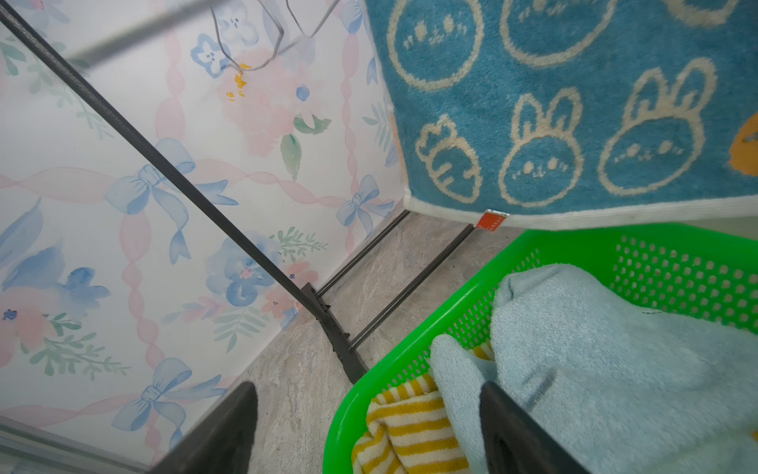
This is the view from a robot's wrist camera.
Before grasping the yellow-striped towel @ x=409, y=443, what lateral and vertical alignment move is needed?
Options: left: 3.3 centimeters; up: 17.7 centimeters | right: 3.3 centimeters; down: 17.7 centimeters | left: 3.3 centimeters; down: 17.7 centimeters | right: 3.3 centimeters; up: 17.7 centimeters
right: 3.3 centimeters; down: 17.7 centimeters
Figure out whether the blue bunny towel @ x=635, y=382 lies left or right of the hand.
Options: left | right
right
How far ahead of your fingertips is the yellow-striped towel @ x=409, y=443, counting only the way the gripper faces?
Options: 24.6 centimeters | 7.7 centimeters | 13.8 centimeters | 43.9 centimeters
7.7 centimeters
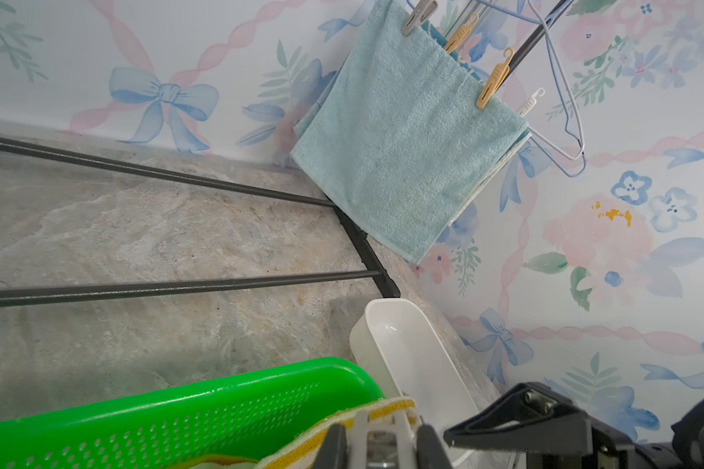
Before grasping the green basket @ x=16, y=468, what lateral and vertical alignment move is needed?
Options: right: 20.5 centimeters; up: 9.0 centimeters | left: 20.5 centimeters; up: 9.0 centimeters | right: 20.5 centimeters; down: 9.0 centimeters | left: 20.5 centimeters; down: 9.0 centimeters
left: 20.5 centimeters; down: 9.0 centimeters
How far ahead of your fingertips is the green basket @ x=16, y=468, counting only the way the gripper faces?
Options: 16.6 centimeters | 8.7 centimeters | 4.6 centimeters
4.6 centimeters
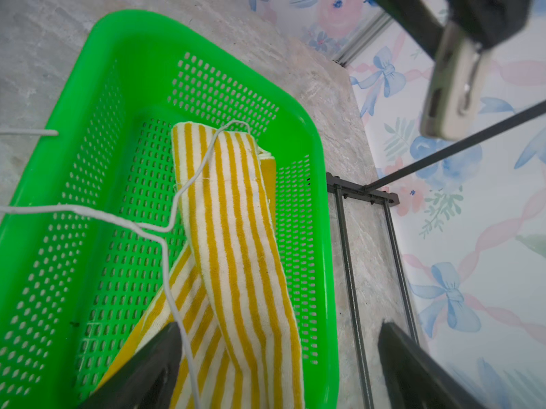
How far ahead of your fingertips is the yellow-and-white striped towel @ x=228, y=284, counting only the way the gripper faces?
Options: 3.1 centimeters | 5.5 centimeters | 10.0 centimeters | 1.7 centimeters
10.0 centimeters
